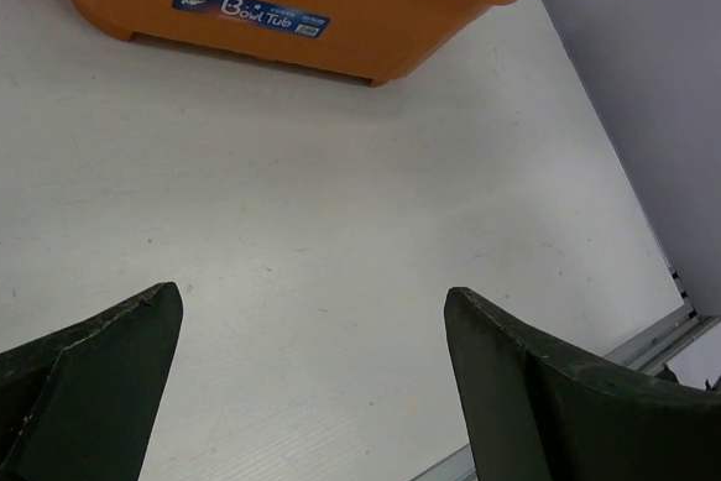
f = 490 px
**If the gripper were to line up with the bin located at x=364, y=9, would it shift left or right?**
right

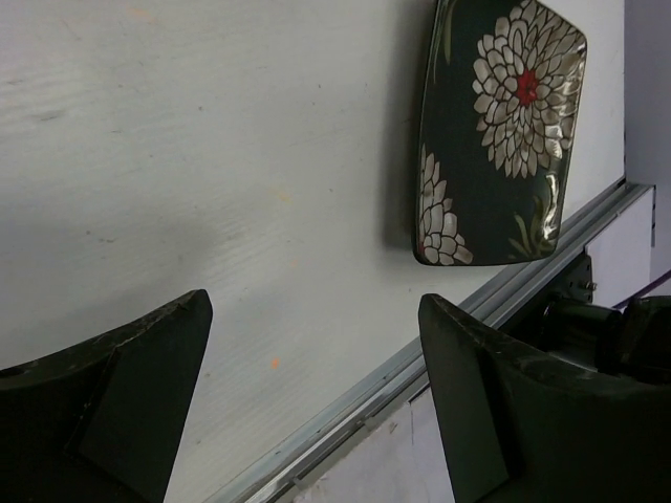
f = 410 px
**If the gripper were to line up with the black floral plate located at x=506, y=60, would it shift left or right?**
right

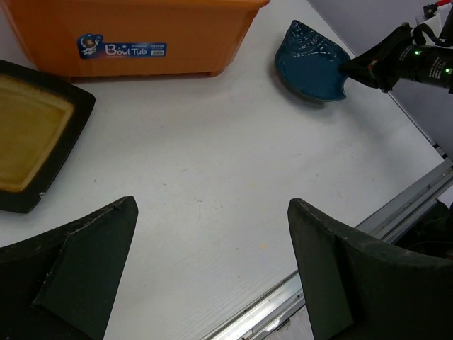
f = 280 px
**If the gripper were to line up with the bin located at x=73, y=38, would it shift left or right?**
left

